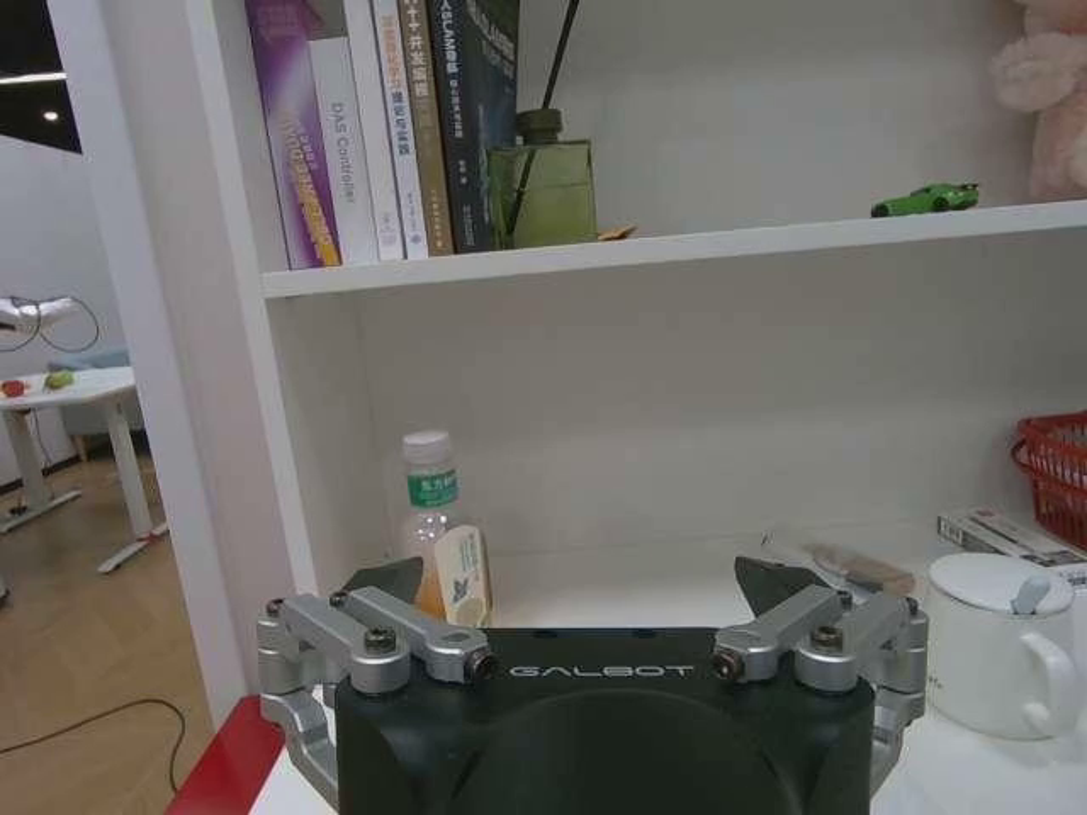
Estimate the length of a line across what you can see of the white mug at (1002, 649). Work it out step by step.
Real span: about 12.4 cm
Edges: (996, 554), (1009, 738)
Span in the image = sqrt((1009 - 996)^2 + (738 - 554)^2) = 184 px
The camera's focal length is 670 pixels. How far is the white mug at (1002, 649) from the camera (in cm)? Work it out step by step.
Distance from the camera = focal length * real span / span in the image = 670 * 12.4 / 184 = 45.2 cm
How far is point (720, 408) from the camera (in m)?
0.754
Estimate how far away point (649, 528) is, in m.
0.787
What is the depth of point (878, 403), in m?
0.754
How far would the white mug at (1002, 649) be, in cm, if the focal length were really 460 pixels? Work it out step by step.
Distance from the camera = focal length * real span / span in the image = 460 * 12.4 / 184 = 31.0 cm
